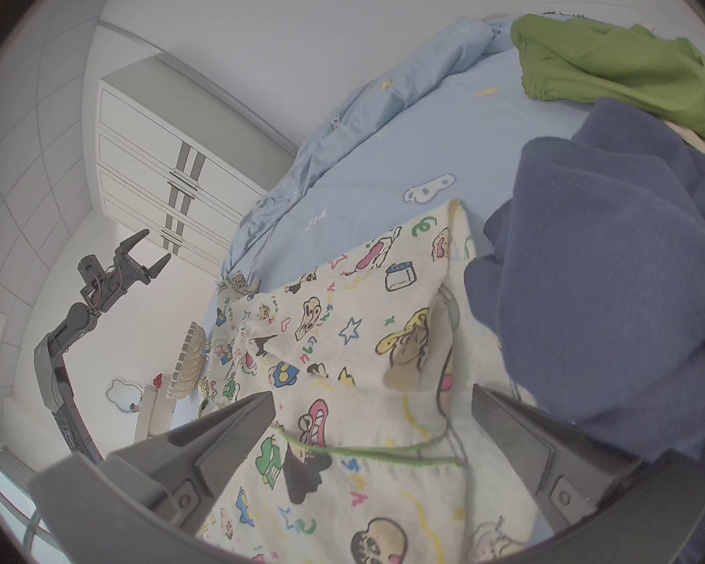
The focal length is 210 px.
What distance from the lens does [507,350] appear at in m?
0.05

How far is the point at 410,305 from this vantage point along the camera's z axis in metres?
0.12

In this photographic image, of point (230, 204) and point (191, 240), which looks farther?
point (191, 240)

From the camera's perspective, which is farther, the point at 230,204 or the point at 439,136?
the point at 230,204

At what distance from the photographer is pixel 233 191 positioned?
1276 mm

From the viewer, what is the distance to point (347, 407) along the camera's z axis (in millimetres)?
110

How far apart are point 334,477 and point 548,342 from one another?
11.8 cm

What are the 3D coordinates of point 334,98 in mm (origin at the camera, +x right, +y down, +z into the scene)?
(-133, -1184, 1139)

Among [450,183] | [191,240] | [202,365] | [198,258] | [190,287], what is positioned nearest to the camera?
[450,183]

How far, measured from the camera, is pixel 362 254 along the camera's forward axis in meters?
0.20

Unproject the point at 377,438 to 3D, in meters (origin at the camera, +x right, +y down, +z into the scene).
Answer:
(0.011, 0.074, 0.087)

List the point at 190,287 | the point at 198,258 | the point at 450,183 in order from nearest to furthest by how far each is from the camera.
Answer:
the point at 450,183
the point at 198,258
the point at 190,287

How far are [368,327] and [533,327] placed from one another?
0.10 metres

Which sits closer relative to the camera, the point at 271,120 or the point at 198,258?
the point at 271,120

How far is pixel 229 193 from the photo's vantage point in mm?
1284

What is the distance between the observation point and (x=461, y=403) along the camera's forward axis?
0.08 metres

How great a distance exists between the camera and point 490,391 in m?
0.07

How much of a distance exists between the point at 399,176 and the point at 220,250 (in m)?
2.06

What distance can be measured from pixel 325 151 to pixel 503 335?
57.8 cm

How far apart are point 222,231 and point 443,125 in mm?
1840

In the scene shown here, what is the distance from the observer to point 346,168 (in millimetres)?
406

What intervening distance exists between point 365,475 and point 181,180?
70.72 inches

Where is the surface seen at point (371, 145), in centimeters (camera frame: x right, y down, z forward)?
(3.4, -26.6, 37.8)
